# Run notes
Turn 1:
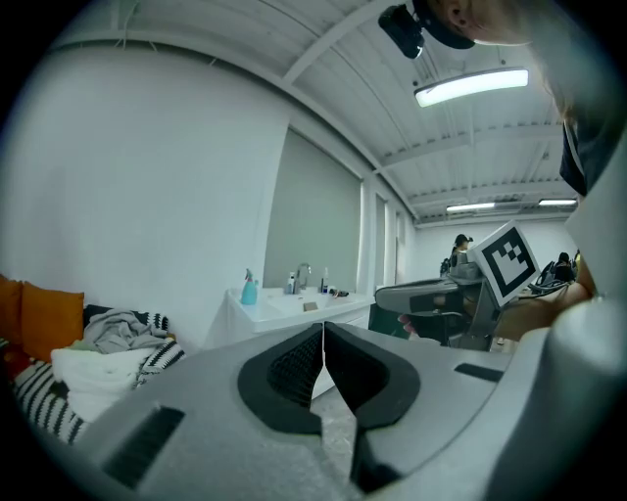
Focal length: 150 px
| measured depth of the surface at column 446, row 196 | 9.2ft |
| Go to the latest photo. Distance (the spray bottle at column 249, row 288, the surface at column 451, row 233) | 18.0ft |
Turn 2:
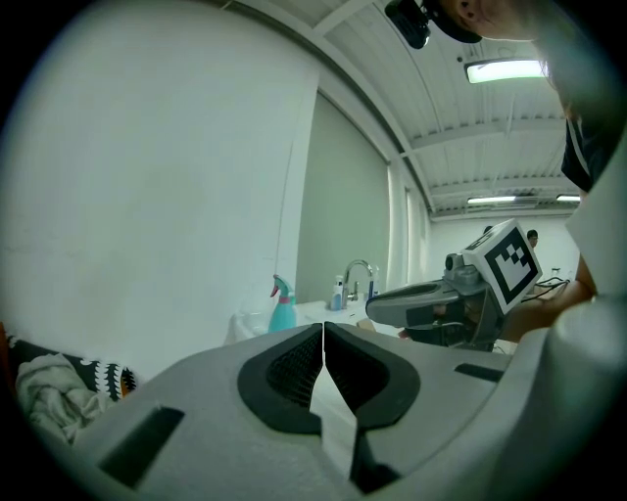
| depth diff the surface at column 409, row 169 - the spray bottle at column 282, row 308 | 6.4ft |
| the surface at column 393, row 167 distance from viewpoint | 6.3ft |
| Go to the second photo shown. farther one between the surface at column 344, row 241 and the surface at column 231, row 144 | the surface at column 344, row 241 |
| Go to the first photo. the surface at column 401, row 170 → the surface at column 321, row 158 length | 5.9ft |
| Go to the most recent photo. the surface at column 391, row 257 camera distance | 6.0ft |
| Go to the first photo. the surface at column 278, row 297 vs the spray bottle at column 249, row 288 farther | the surface at column 278, row 297 |
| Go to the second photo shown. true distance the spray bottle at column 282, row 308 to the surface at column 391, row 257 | 6.0ft |
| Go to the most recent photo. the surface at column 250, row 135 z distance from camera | 1.5ft |
